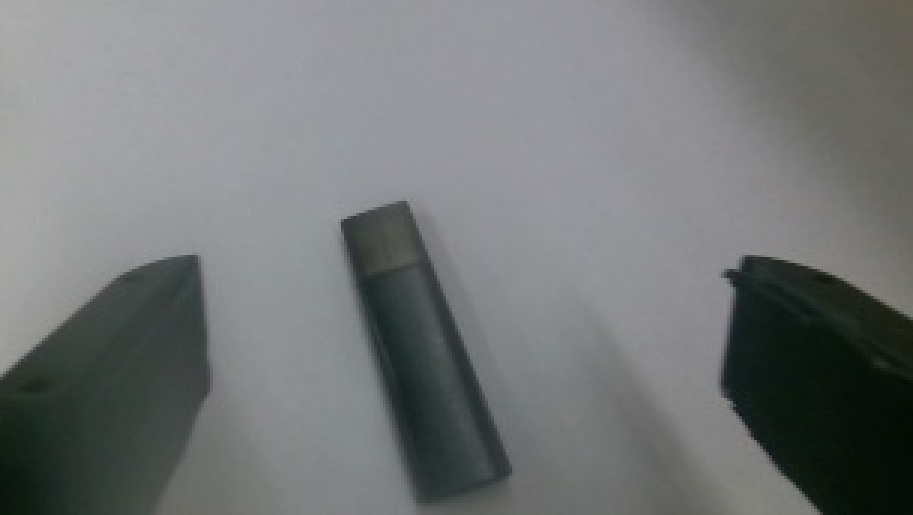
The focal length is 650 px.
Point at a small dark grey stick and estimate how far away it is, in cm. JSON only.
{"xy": [423, 348], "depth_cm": 13.0}
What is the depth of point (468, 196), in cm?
15.2
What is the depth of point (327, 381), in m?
0.138
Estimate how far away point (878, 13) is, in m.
0.161
